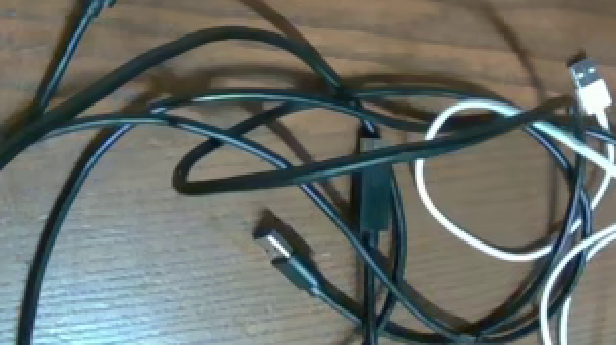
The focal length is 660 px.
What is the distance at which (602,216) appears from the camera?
1.122ft

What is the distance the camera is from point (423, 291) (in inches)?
11.98

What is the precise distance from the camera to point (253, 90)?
0.258 meters

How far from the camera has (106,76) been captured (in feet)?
0.795

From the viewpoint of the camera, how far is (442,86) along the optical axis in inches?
11.71

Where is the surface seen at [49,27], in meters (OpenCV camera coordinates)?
(-0.092, -0.052, 0.234)

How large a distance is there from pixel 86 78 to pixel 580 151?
23.0cm

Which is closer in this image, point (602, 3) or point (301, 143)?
point (301, 143)

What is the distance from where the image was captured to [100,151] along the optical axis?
24.3 cm

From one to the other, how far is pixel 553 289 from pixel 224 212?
178 mm

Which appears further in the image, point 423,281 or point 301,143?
point 423,281

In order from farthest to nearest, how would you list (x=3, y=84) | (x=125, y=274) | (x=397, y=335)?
1. (x=397, y=335)
2. (x=125, y=274)
3. (x=3, y=84)

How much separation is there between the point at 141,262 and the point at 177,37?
0.287 feet

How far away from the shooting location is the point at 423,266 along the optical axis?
11.93 inches

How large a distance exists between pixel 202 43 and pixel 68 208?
79 millimetres

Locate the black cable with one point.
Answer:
[82,27]

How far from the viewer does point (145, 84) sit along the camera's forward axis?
9.80 inches

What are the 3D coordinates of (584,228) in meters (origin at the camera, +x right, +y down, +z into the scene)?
(0.141, 0.028, 0.335)
